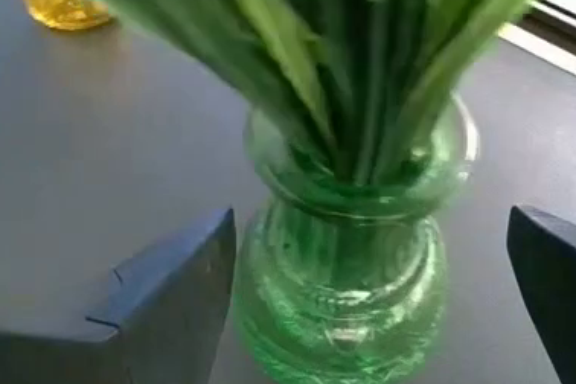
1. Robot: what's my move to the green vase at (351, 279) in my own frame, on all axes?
About 7 mm left, 24 mm down and 15 mm forward.
